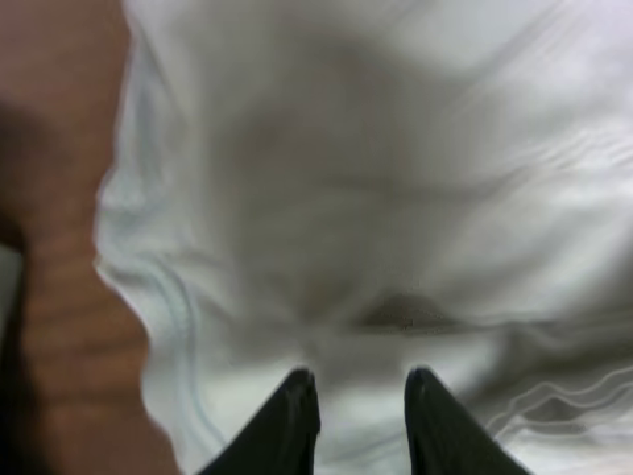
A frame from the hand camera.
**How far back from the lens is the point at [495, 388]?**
Looking through the camera, the point at [495, 388] is about 13.9 centimeters away.

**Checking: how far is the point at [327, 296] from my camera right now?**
From the lens, the point at [327, 296] is about 15.0 centimeters away.

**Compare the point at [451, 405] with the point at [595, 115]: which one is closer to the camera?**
The point at [451, 405] and the point at [595, 115] differ in depth, and the closer of them is the point at [451, 405].

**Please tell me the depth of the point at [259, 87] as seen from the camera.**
The z-distance from the camera to the point at [259, 87] is 15.4 centimeters.

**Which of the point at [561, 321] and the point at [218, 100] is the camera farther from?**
Of the point at [561, 321] and the point at [218, 100], the one farther from the camera is the point at [218, 100].

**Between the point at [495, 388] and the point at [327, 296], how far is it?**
The Euclidean distance from the point at [327, 296] to the point at [495, 388] measures 6.5 centimeters.

